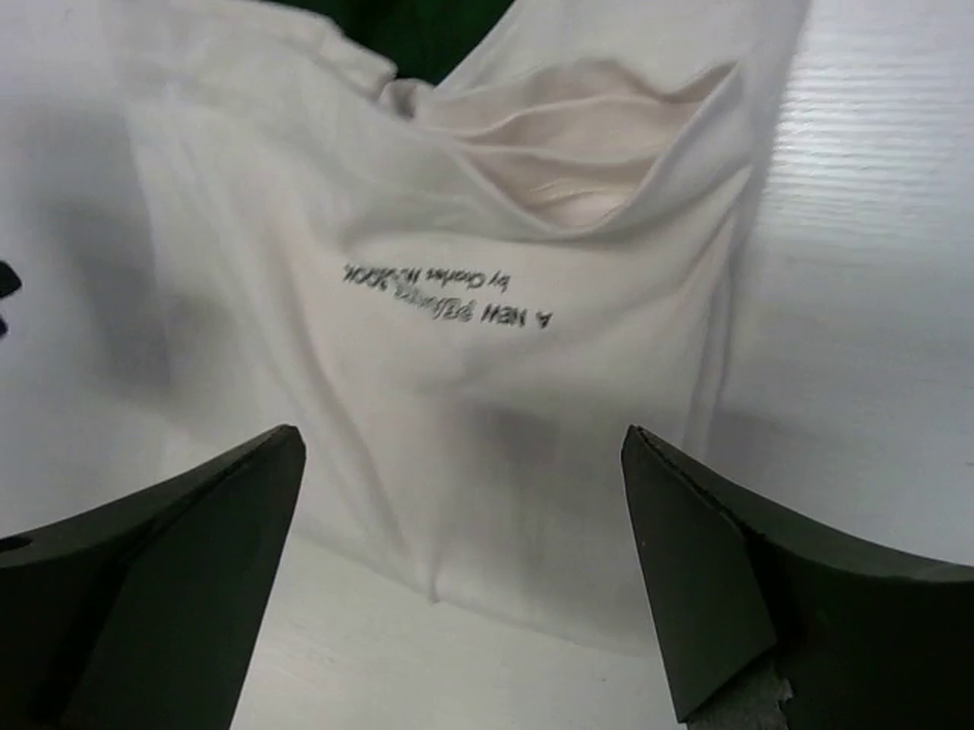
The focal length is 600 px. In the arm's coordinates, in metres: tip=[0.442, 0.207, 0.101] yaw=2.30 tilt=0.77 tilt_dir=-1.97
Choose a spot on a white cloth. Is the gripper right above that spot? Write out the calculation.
White cloth: at (464, 277)
Going straight down, the gripper lands at: (554, 378)
Offset right in the picture: about -0.029 m
Offset up in the picture: about 0.037 m
Picture right, in the arm's axes = (cos(yaw), sin(yaw)) = (cos(2.30), sin(2.30)) = (-0.666, 0.746)
Picture up, in the arm's axes = (-sin(yaw), cos(yaw)) = (-0.746, -0.666)
Move = offset right * picture right + offset up * picture up = -0.029 * (-0.666, 0.746) + 0.037 * (-0.746, -0.666) = (-0.008, -0.046) m
Target = tip + move = (0.442, 0.207) + (-0.008, -0.046) = (0.434, 0.161) m
Distance to move = sqrt((-0.008)^2 + (-0.046)^2) = 0.047 m
Lined up (within 0.02 m)? 0.047 >= 0.02, so no
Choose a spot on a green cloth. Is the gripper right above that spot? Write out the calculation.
Green cloth: at (423, 37)
Going straight down, the gripper lands at: (554, 378)
Offset right in the picture: about -0.042 m
Offset up in the picture: about 0.115 m
Picture right, in the arm's axes = (cos(yaw), sin(yaw)) = (cos(2.30), sin(2.30)) = (-0.666, 0.746)
Picture up, in the arm's axes = (-sin(yaw), cos(yaw)) = (-0.746, -0.666)
Move = offset right * picture right + offset up * picture up = -0.042 * (-0.666, 0.746) + 0.115 * (-0.746, -0.666) = (-0.058, -0.108) m
Target = tip + move = (0.442, 0.207) + (-0.058, -0.108) = (0.384, 0.099) m
Distance to move = sqrt((-0.058)^2 + (-0.108)^2) = 0.123 m
Lined up (within 0.02 m)? 0.123 >= 0.02, so no
